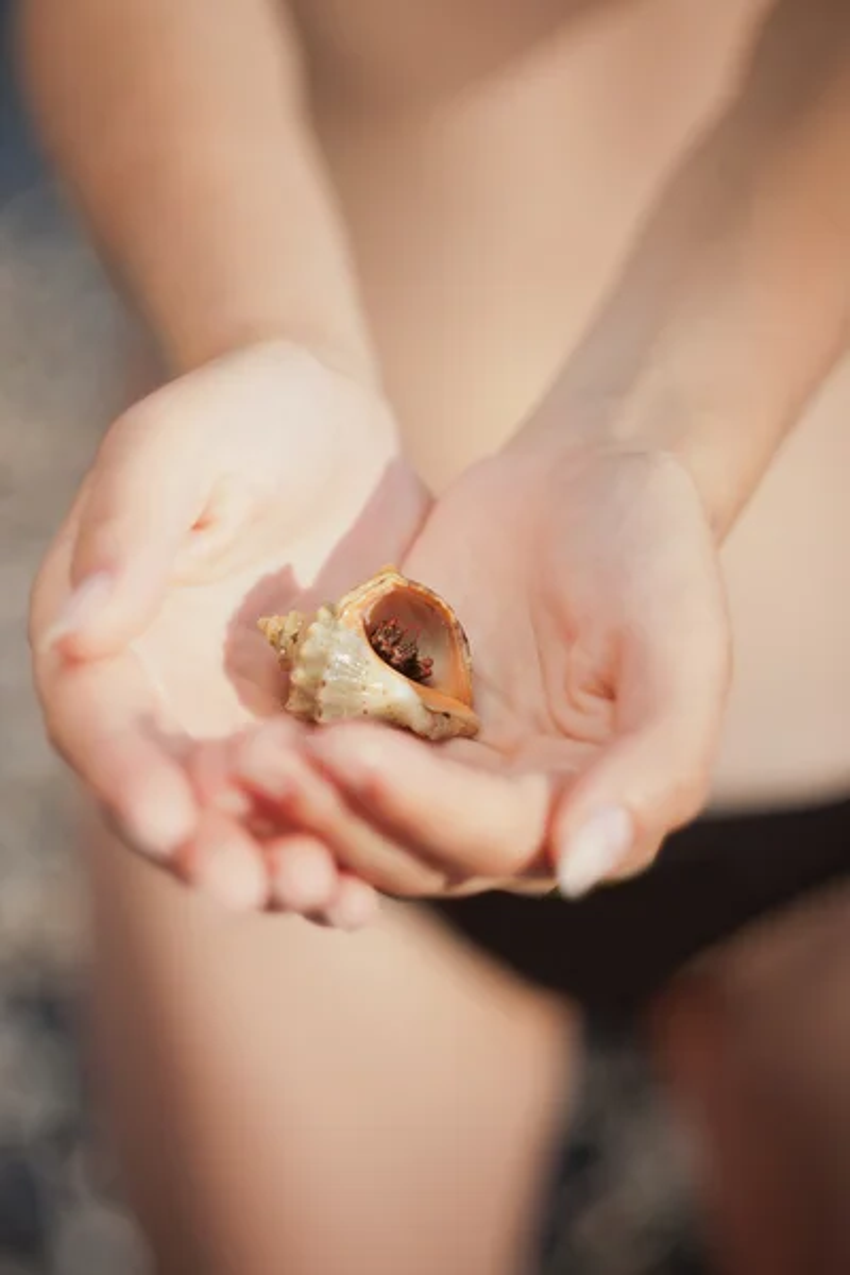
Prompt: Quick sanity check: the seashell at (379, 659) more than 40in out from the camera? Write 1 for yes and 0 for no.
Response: 0

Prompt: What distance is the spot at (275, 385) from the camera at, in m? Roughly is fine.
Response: Approximately 0.40m.

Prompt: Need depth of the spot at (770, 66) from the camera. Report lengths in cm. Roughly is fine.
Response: Approximately 46cm.

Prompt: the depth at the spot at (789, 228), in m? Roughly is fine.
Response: Approximately 0.46m.

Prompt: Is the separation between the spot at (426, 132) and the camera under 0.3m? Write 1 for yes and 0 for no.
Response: 0

